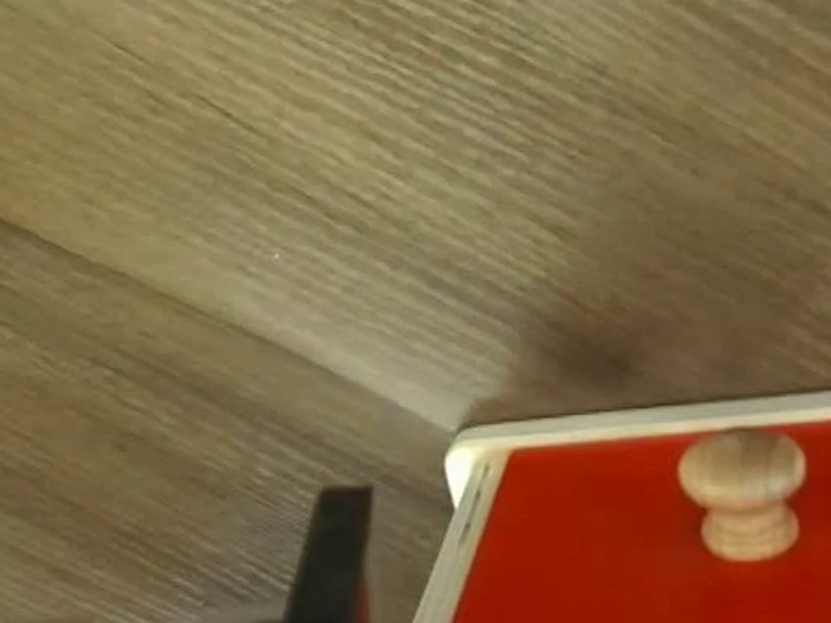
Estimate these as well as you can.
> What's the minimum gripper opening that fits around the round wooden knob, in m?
roughly 0.019 metres
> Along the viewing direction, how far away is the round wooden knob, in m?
roughly 0.223 metres
